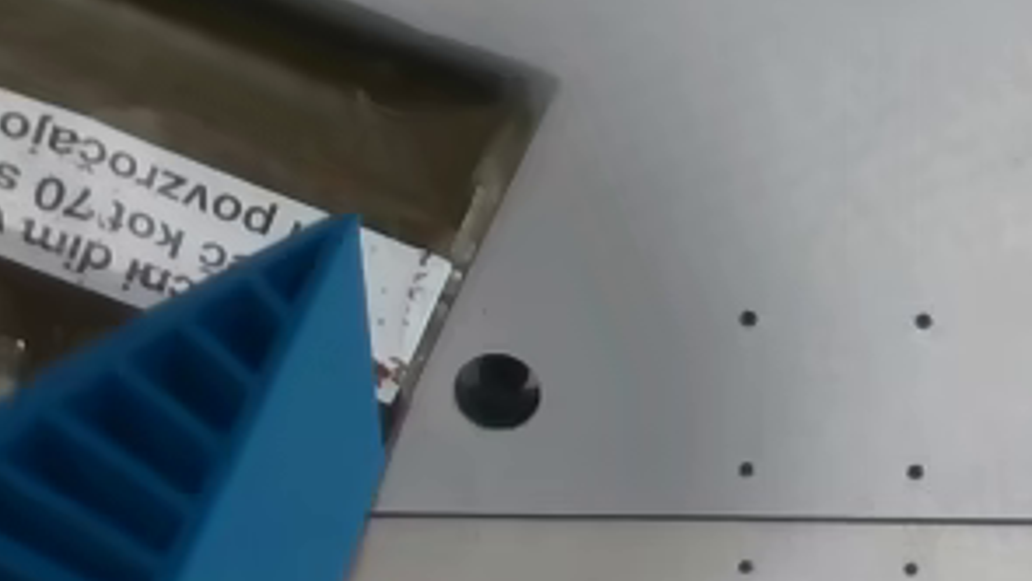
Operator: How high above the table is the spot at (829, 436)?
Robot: 0.0 cm.
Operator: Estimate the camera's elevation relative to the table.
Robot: 38.4 cm.
